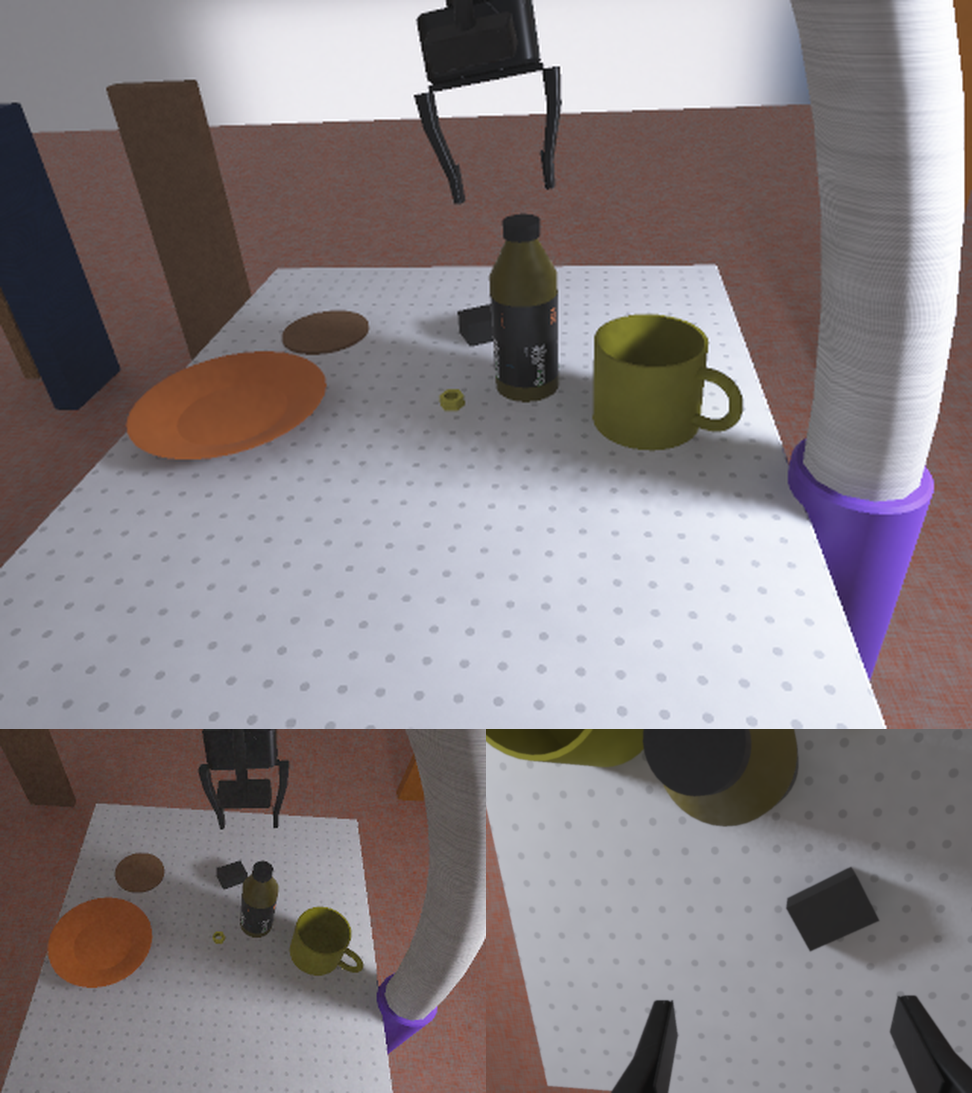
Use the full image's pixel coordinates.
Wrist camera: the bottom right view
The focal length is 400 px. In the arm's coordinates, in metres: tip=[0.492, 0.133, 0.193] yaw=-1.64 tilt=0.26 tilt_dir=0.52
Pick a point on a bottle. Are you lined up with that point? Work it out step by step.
Bottle: at (721, 760)
Going straight down, the gripper lands at: (791, 913)
Offset right in the picture: about -0.018 m
Offset up in the picture: about 0.087 m
Picture right, in the arm's axes = (cos(yaw), sin(yaw)) = (cos(-1.64), sin(-1.64)) = (-0.069, -0.998)
Picture up, in the arm's axes = (-sin(yaw), cos(yaw)) = (0.998, -0.069)
Move = offset right * picture right + offset up * picture up = -0.018 * (-0.069, -0.998) + 0.087 * (0.998, -0.069) = (0.088, 0.012) m
Goal = tip + move = (0.492, 0.133) + (0.088, 0.012) = (0.580, 0.145) m
Distance to move = sqrt(0.088^2 + 0.012^2) = 0.089 m
Lined up (within 0.02 m)? 0.089 >= 0.02, so no
